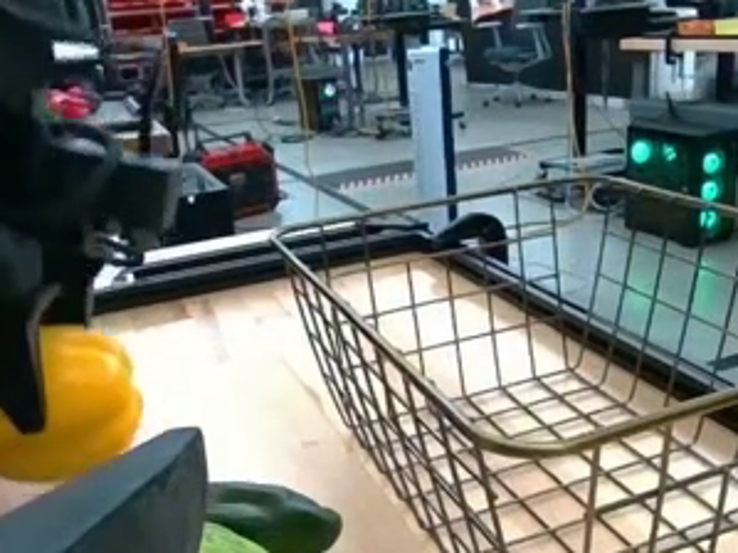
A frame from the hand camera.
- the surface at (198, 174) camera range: 106in
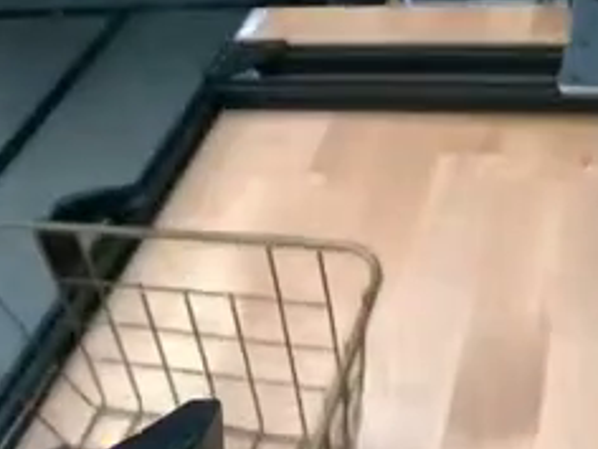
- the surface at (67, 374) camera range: 21in
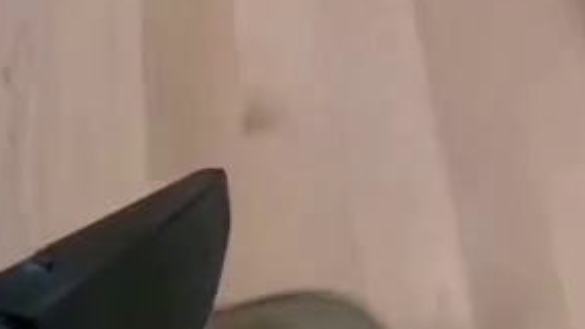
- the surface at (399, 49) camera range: 13in
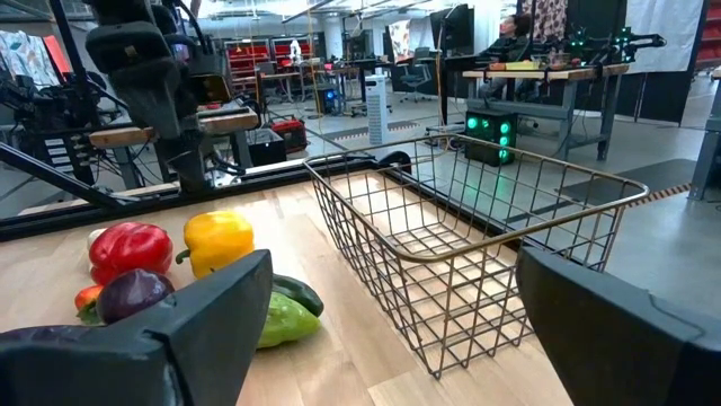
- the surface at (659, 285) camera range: 57in
